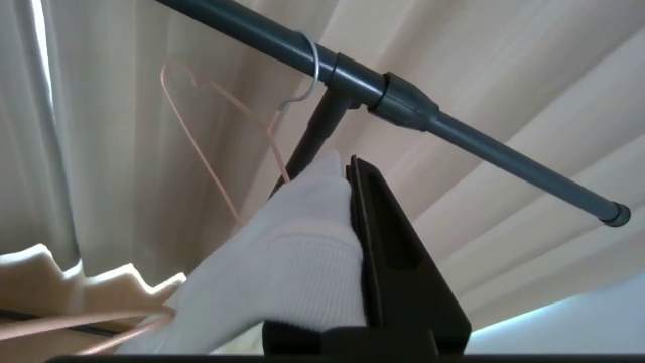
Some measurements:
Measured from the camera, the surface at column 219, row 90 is 23 inches away.
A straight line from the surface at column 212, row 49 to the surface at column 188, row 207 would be 18 inches long.
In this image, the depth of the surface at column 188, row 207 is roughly 33 inches.
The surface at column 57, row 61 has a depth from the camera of 21 inches.
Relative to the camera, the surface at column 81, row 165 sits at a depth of 28 inches.
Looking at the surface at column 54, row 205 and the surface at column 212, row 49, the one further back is the surface at column 54, row 205.
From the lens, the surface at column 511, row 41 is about 17 inches away.
